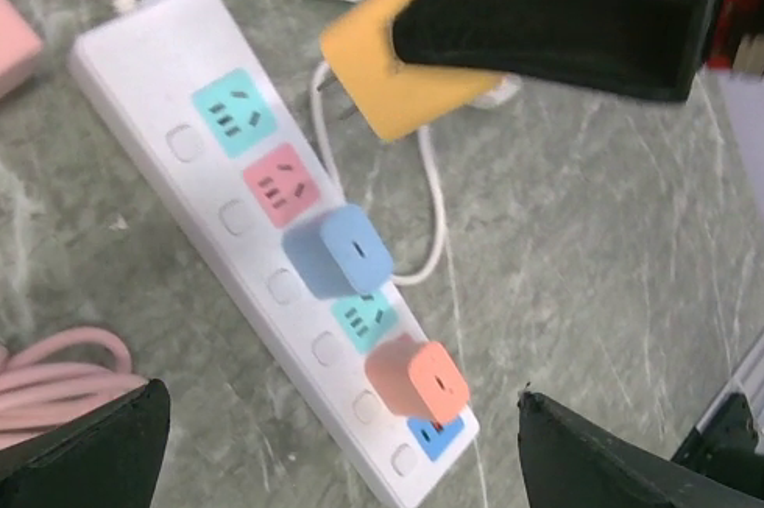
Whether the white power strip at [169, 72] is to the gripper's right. Nope.
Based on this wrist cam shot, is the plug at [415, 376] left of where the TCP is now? Nope.
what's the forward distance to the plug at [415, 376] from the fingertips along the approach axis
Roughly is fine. 10 cm.
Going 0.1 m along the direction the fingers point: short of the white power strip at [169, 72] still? Yep.
